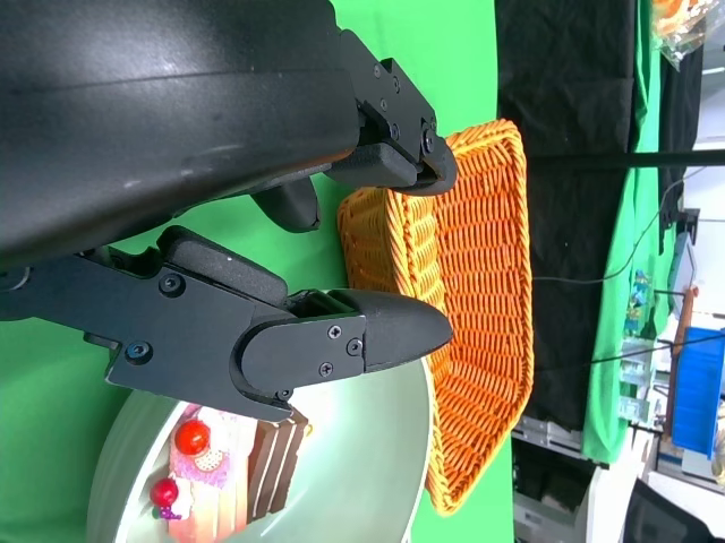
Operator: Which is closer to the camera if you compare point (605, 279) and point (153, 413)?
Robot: Point (153, 413)
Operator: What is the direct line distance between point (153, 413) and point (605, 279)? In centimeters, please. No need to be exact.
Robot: 86cm
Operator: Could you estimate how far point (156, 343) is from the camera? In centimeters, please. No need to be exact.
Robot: 8cm
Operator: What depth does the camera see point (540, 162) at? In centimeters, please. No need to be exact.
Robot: 82cm
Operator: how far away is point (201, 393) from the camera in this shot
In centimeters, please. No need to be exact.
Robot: 9cm
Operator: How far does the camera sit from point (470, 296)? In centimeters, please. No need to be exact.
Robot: 46cm
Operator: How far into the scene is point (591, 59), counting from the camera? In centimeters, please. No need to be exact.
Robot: 72cm
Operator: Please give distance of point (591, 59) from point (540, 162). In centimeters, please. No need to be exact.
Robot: 18cm
